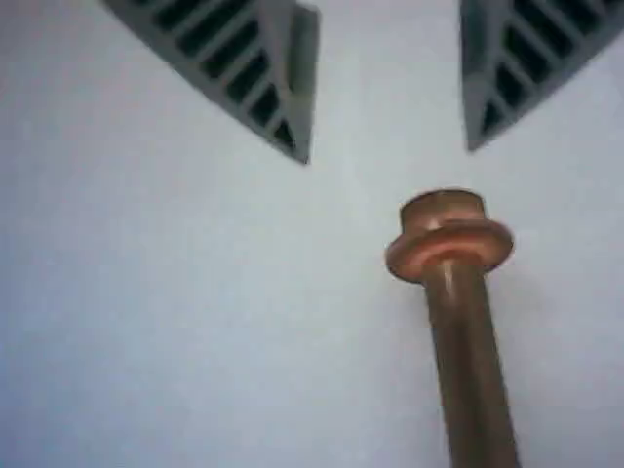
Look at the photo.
Operator: please estimate depth for the spot at pixel x=94, y=229
A) 77.6cm B) 16.8cm C) 36.1cm D) 166.8cm
Robot: B
Operator: What's the range from the camera to the spot at pixel x=54, y=230?
A) 16.7cm B) 9.5cm
Robot: A
Operator: Depth of the spot at pixel x=20, y=80 from the viewer?
A) 1.3cm B) 13.5cm C) 2.9cm D) 6.2cm
Robot: B
Operator: Tell me the distance between the camera and the spot at pixel x=368, y=137.
A) 8.3cm B) 15.4cm
Robot: B
Operator: Give the 3D distance separating the spot at pixel x=368, y=137 and the spot at pixel x=74, y=151.
A) 5.1cm B) 10.0cm
Robot: B
Operator: Could you estimate how far the spot at pixel x=47, y=98 is from the camera?
A) 27.2cm B) 13.9cm
Robot: B
Operator: How far back from the lens is the spot at pixel x=138, y=169?
A) 25.8cm B) 15.5cm C) 42.9cm D) 9.4cm
Robot: B
